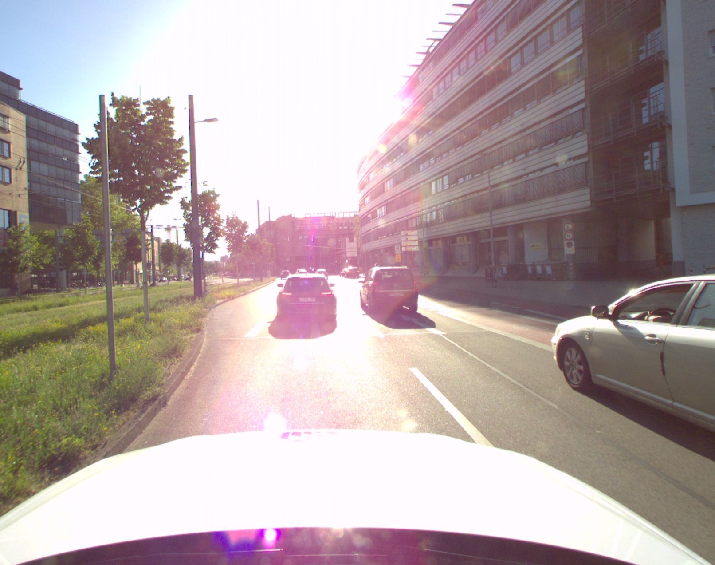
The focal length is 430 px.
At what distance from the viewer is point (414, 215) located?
5344 cm

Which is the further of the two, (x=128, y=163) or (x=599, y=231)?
(x=599, y=231)

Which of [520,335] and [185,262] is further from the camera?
[185,262]

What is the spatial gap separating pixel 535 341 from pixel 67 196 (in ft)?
240

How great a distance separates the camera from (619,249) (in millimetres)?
34592

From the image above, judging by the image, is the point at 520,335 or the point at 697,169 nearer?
the point at 520,335

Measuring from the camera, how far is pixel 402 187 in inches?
2232

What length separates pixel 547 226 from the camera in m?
35.5

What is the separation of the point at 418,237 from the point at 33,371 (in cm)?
4364

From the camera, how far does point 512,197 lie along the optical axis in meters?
35.0

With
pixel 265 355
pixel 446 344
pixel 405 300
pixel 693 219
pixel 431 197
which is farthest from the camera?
pixel 431 197

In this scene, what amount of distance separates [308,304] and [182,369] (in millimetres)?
6207

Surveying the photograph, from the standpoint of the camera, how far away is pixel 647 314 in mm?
5048

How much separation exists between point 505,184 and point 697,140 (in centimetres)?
1337

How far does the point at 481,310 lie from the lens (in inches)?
625

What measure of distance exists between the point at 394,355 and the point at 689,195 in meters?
22.8

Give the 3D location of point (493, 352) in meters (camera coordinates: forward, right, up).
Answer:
(8.05, 2.34, -1.21)

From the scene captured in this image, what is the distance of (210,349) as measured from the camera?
8.35m

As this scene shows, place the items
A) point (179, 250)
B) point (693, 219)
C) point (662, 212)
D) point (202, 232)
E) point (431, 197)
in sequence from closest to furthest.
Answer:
point (202, 232) < point (693, 219) < point (662, 212) < point (431, 197) < point (179, 250)

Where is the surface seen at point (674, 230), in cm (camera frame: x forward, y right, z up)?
(2461, 1631, 277)

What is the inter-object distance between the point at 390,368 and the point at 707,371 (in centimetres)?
379

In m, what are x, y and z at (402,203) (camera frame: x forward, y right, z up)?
(56.98, 5.53, 10.20)

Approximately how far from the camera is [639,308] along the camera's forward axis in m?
4.77
